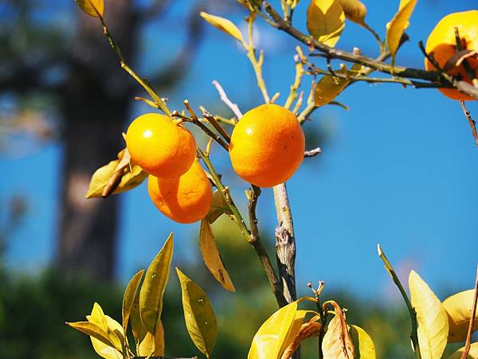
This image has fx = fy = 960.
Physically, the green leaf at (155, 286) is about 6.1 centimetres in length.
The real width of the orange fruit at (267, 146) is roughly 5.0 centimetres.
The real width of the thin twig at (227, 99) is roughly 0.4 centimetres.
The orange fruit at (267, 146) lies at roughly 58.5 centimetres from the camera.
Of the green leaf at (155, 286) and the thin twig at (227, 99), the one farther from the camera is the thin twig.
